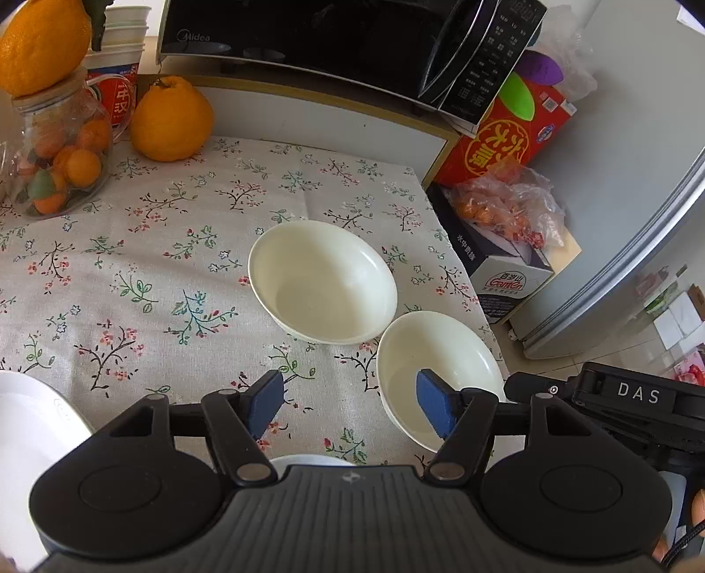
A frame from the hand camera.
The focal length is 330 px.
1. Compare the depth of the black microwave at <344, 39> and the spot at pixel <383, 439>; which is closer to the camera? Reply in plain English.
Between the spot at pixel <383, 439> and the black microwave at <344, 39>, the nearer to the camera turns out to be the spot at pixel <383, 439>.
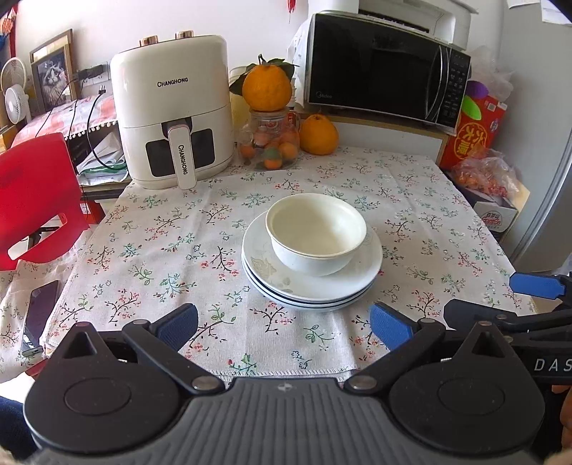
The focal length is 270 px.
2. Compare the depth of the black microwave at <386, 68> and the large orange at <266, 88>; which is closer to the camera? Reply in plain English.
Between the large orange at <266, 88> and the black microwave at <386, 68>, the nearer to the camera turns out to be the large orange.
